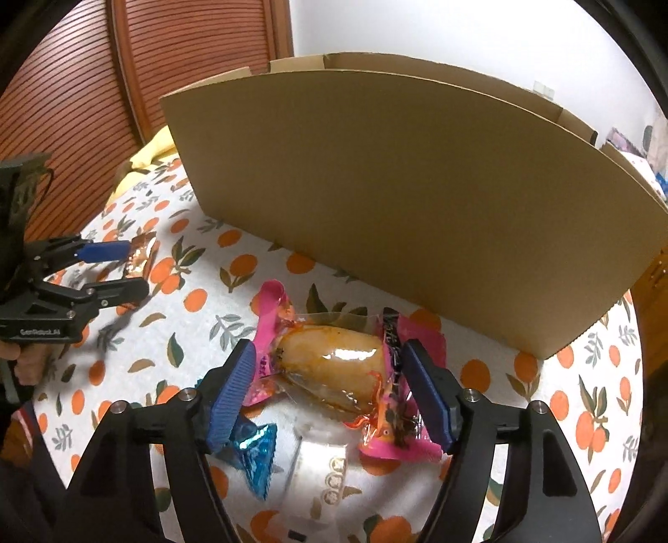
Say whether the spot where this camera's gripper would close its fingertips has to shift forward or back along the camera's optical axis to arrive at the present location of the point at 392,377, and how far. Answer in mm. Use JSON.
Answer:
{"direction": "back", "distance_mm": 27}

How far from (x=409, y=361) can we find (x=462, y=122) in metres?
0.09

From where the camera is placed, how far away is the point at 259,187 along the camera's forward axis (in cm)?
14.5

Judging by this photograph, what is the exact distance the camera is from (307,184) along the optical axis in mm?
121

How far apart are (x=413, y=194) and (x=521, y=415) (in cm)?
9.2

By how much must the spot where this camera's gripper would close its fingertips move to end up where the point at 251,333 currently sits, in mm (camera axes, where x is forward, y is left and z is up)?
(14, 45, 4)

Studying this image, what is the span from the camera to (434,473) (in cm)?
8.8

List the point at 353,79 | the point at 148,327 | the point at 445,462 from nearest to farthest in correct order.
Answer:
the point at 353,79
the point at 445,462
the point at 148,327

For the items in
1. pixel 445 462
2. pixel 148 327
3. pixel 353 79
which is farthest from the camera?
pixel 148 327

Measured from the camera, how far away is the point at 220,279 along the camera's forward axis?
17.0 centimetres

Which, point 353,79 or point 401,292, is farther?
point 401,292

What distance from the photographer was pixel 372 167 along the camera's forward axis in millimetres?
94

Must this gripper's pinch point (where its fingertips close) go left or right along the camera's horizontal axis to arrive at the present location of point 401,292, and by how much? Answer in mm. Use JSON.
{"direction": "right", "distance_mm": 43}

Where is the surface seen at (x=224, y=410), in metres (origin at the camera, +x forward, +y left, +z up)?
(0.074, 0.035, -0.045)

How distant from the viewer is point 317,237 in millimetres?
153

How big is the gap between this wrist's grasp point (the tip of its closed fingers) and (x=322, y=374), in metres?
0.03

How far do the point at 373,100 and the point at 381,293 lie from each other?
0.364 feet

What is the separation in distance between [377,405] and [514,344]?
0.10 metres

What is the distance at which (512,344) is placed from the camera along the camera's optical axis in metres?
0.12

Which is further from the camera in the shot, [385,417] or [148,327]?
[148,327]

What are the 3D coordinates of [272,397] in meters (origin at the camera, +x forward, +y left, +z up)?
(0.119, 0.028, -0.062)

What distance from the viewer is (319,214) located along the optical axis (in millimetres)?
135

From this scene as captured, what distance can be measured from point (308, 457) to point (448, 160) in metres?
0.14

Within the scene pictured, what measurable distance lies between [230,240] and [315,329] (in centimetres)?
12.1

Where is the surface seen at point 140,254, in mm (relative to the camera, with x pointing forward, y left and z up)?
(170, 153, 18)

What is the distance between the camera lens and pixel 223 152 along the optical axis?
135 millimetres

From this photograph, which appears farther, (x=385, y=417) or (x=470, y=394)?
(x=385, y=417)
